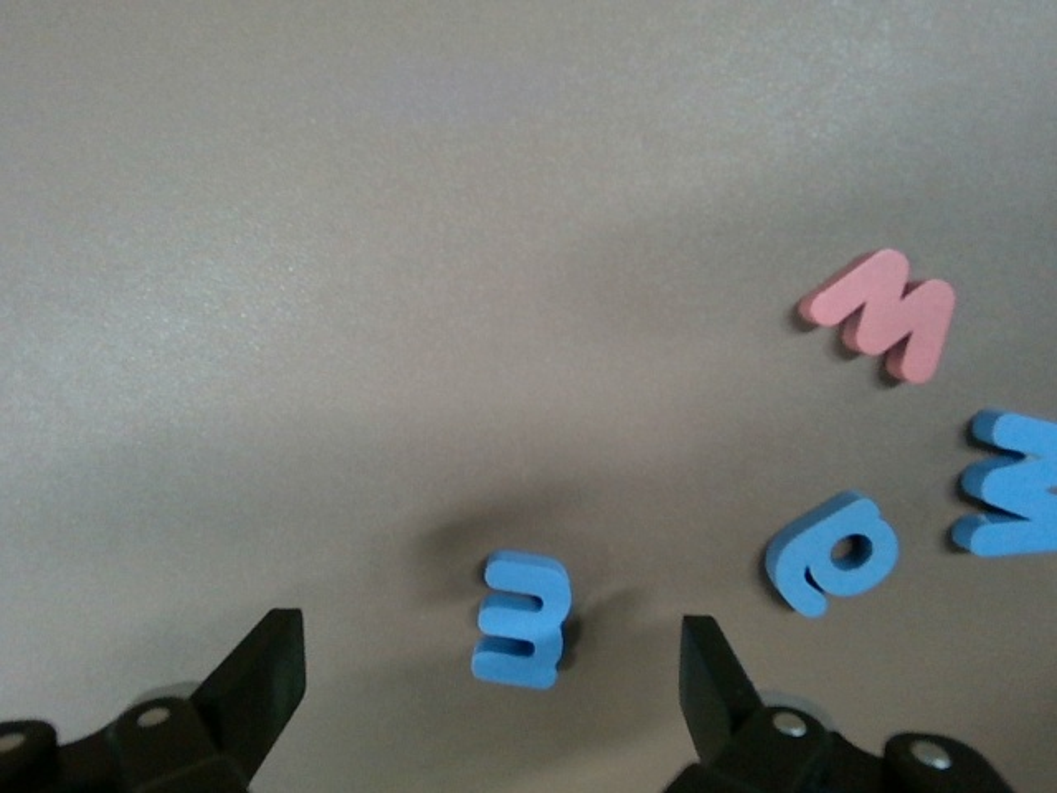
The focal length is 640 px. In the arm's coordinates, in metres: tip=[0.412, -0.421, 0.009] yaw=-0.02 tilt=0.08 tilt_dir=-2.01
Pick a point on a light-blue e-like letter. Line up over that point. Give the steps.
Light-blue e-like letter: at (526, 622)
Where the gripper would land: (497, 624)
Offset right in the picture ~ 0.008 m
Offset up in the picture ~ 0.001 m
Picture right, in the arm's axes = (cos(yaw), sin(yaw)) = (cos(-0.02), sin(-0.02)) = (1.000, -0.020)
Picture up, in the arm's axes = (-sin(yaw), cos(yaw)) = (0.020, 1.000)
Move = offset right * picture right + offset up * picture up = 0.008 * (1.000, -0.020) + 0.001 * (0.020, 1.000) = (0.008, 0.001) m
Target = tip + move = (0.412, -0.421) + (0.008, 0.001) = (0.420, -0.420) m
Length of the move = sqrt(0.008**2 + 0.001**2) = 0.008 m
Lined up to begin with (within 0.02 m)? 0.008 < 0.02, so yes
